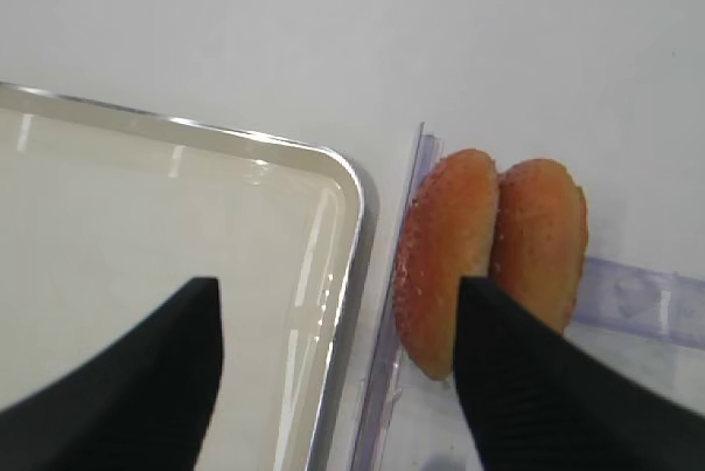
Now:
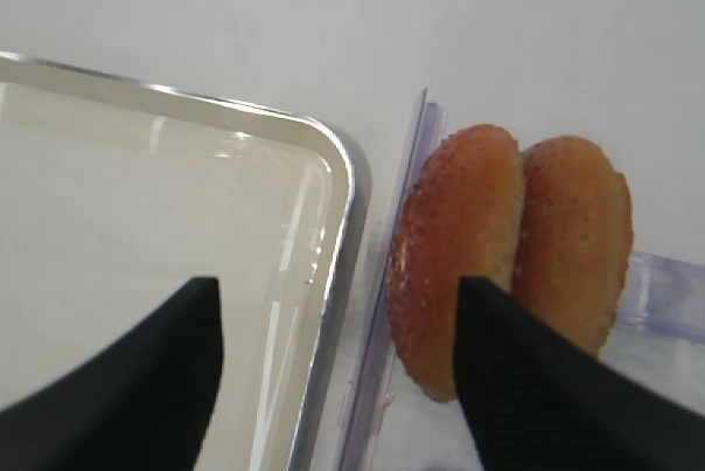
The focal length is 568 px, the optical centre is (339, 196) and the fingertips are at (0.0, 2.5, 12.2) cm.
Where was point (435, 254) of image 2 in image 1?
[428, 252]
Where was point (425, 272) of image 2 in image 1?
[420, 267]
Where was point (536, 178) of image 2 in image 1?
[511, 192]
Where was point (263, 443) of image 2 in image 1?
[286, 437]
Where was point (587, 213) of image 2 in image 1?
[551, 218]
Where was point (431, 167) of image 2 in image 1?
[425, 184]
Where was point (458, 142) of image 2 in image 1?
[446, 163]
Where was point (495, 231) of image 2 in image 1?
[474, 231]
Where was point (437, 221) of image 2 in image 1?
[429, 226]
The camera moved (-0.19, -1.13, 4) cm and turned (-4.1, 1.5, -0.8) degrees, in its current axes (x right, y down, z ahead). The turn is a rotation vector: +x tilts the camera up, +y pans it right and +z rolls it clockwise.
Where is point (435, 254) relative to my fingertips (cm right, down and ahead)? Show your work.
Same point in image 1: (428, 252)
Lens distortion: small
Corrected for the turn = (428, 252) rotated by (4.1, -1.5, 0.8) degrees = (412, 212)
Shift in y = 212 - 254 = -42 px
Pixels from centre = 212 - 196 = 16 px
Depth = (focal length * move down - pixels from centre * move ahead) / shift = (568 * (-1.13) - 16 * 4) / (-42) = (-641.84 - 64) / (-42) = -705.84 / (-42) = 16.8 cm
Right of the camera = (x - centre x) * depth / focal length = (435 - 339) * 16.8 / 568 = 2.8 cm
Down from the camera = (y - centre y) * depth / focal length = (254 - 196) * 16.8 / 568 = 1.7 cm
From the fingertips = (right, down, depth) - fingertips = (2.8, 1.7, 16.8) - (0.0, 2.5, 12.2) = (2.8, -0.8, 4.6) cm
Would the fingertips close on that exact spot? no
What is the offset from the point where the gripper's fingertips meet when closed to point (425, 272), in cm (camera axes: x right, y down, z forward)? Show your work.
Same point in image 1: (420, 267)
Lens distortion: small
Corrected for the turn = (420, 267) rotated by (4.1, -1.5, 0.8) degrees = (404, 227)
Shift in y = 227 - 272 = -45 px
Pixels from centre = 227 - 196 = 31 px
Depth = (focal length * move down - pixels from centre * move ahead) / shift = (568 * (-1.13) - 31 * 4) / (-45) = (-641.84 - 124) / (-45) = -765.84 / (-45) = 17.0 cm
Right of the camera = (x - centre x) * depth / focal length = (425 - 339) * 17.0 / 568 = 2.6 cm
Down from the camera = (y - centre y) * depth / focal length = (272 - 196) * 17.0 / 568 = 2.3 cm
From the fingertips = (right, down, depth) - fingertips = (2.6, 2.3, 17.0) - (0.0, 2.5, 12.2) = (2.6, -0.2, 4.8) cm
Would the fingertips close on that exact spot? no
